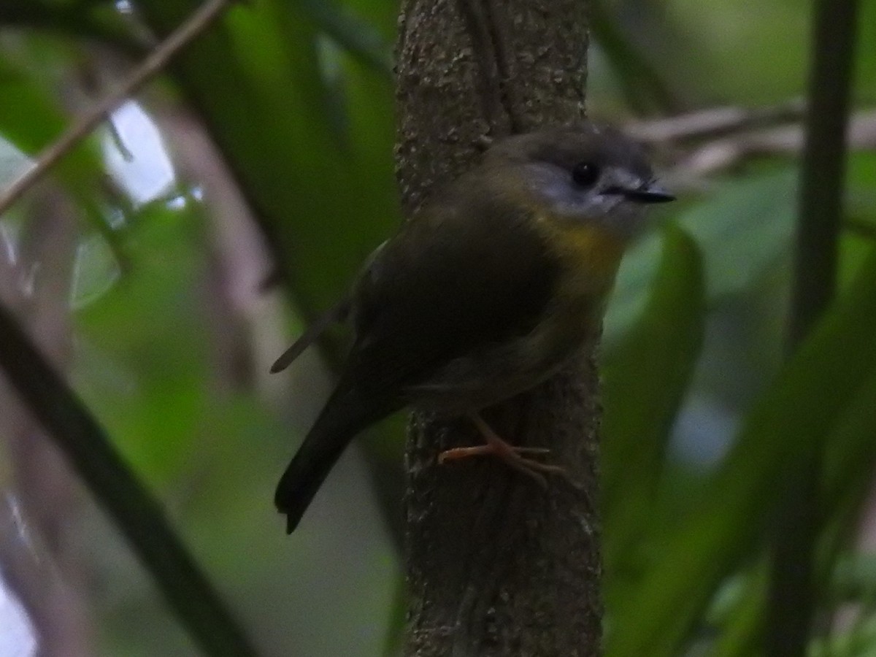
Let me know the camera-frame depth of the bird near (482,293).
Around 47.5 centimetres

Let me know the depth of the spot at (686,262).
Around 49.9 centimetres

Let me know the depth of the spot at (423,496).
Around 46.5 centimetres

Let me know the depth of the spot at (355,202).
Around 54.2 centimetres

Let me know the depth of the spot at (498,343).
Around 47.7 centimetres

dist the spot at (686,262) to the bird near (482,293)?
Around 5.8 centimetres

